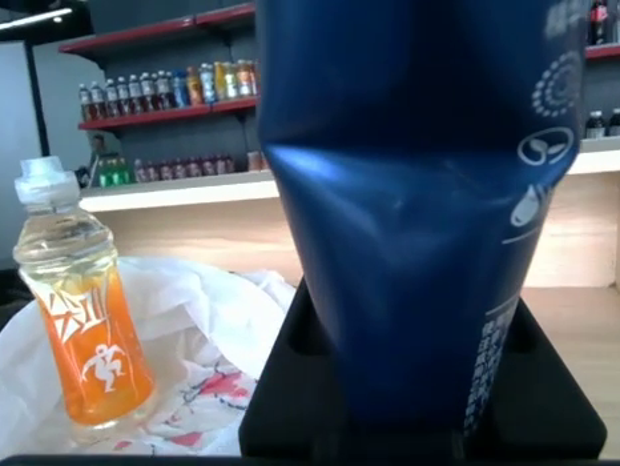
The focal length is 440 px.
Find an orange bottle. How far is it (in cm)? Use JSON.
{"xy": [64, 252], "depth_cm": 33.2}
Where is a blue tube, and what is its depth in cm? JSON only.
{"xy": [418, 127], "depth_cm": 4.9}
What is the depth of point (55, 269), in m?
0.329
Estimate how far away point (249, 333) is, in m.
0.441
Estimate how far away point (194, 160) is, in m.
2.327
